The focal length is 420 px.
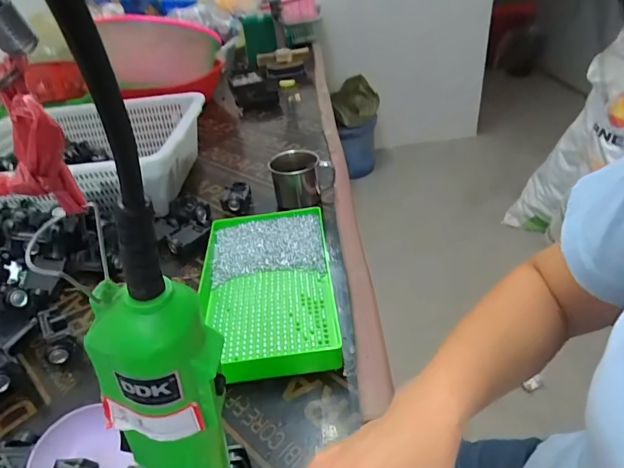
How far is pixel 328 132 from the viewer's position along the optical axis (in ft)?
2.86

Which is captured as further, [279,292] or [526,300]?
[279,292]

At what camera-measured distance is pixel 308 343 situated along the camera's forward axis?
1.390 ft

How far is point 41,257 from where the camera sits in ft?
1.80

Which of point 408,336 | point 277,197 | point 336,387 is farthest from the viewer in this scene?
point 408,336

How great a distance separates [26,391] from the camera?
1.406ft

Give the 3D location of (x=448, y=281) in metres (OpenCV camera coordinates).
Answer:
(0.579, 0.200, 1.801)

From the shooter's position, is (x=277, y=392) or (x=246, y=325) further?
(x=246, y=325)

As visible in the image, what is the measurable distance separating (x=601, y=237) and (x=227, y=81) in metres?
1.06

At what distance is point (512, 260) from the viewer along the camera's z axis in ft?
5.95

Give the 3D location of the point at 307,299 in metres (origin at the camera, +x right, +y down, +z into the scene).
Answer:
(-0.005, 0.073, 0.475)

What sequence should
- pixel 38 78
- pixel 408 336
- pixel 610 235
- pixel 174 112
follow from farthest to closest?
1. pixel 408 336
2. pixel 38 78
3. pixel 174 112
4. pixel 610 235

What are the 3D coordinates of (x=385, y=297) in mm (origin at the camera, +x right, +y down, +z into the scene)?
(318, 273, 1823)

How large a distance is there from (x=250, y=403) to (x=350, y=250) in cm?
21.7

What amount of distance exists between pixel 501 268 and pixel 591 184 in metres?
1.58

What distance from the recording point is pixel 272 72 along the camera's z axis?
50.29 inches

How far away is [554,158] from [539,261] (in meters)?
1.49

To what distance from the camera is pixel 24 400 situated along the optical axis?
422mm

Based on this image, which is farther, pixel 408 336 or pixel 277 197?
pixel 408 336

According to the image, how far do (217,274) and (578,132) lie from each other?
1560 mm

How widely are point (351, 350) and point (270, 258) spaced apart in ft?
0.54

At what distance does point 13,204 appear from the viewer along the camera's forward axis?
634 millimetres

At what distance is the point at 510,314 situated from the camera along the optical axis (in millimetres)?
332
